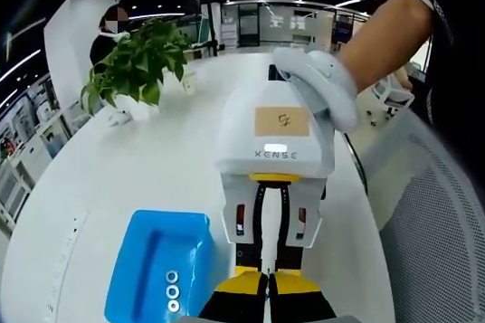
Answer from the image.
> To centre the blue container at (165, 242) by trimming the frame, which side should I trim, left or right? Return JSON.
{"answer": "right"}
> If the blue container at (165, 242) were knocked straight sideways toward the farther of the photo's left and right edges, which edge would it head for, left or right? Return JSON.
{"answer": "right"}
